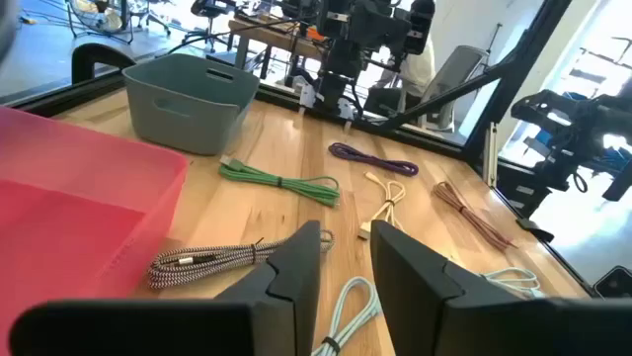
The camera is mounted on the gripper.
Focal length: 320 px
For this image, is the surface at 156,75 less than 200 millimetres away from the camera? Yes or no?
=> no
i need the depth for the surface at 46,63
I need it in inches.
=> Maybe 104.6 inches.
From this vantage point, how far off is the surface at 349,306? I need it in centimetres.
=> Depth: 27.9 centimetres.
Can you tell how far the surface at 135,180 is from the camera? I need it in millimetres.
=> 271 millimetres from the camera.
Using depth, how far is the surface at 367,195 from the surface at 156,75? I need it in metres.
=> Best guess: 0.354 metres.
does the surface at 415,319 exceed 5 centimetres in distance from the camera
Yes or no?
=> yes
